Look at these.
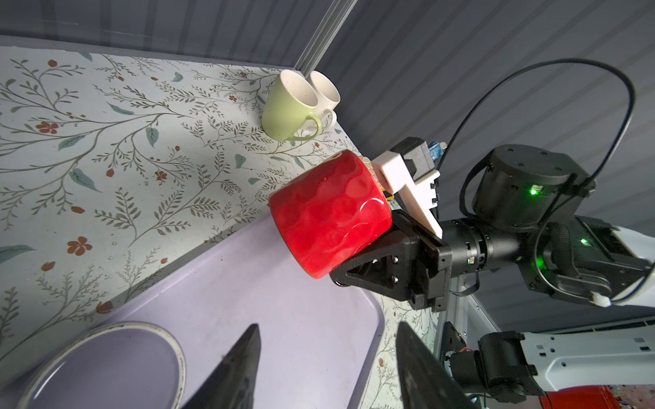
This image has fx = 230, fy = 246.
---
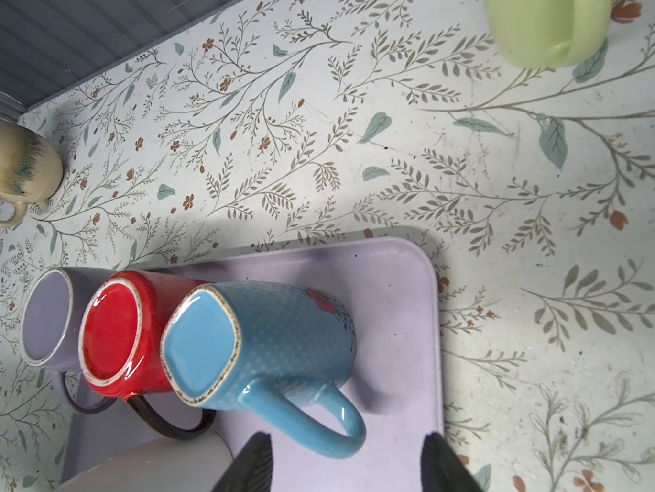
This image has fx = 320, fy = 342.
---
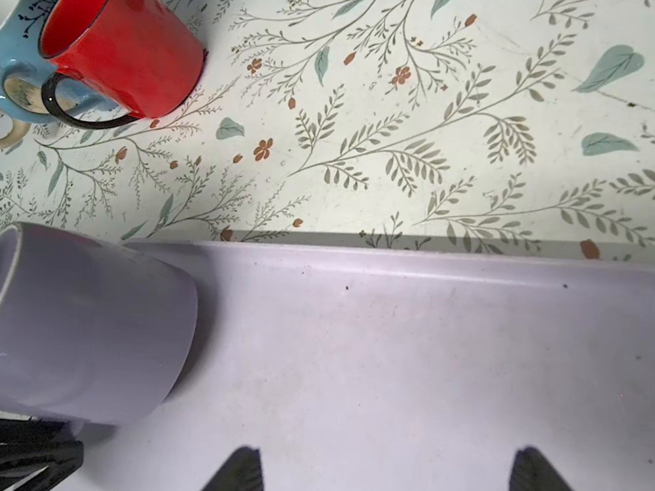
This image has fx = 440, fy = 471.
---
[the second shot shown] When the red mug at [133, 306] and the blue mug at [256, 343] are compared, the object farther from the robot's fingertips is the red mug.
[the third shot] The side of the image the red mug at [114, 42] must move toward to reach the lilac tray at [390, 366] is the right.
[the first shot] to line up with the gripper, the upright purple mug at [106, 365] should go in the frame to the right.
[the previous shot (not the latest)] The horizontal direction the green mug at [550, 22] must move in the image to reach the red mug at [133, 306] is left.
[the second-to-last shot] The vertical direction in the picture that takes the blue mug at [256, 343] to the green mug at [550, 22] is up.
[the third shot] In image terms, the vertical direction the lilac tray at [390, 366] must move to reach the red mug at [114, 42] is up.
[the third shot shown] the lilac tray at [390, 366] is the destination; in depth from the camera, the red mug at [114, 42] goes closer
